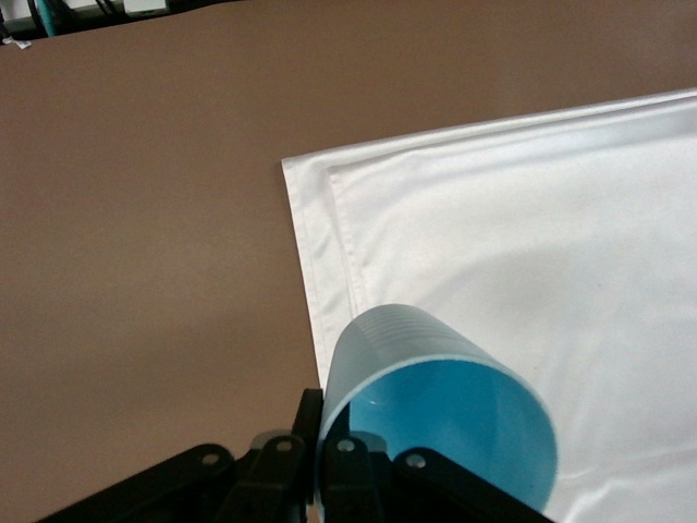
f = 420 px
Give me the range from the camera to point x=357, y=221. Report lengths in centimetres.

40.3 cm

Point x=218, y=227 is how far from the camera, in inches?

16.0 in

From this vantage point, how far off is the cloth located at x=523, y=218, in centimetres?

40.7 cm

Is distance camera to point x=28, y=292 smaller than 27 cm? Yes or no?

No

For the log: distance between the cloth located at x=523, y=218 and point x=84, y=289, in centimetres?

43.2 cm

